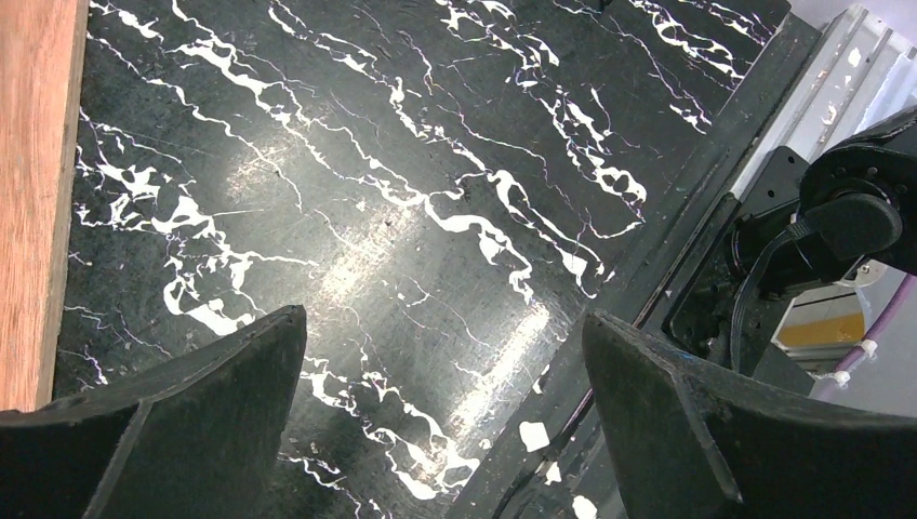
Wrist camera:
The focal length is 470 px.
The side of the gripper that the wooden board seen at (42,24) is on is the left.
Counting only the direction the gripper points, the wooden board seen at (42,24) is ahead of the jaw tips by 21.9 centimetres.
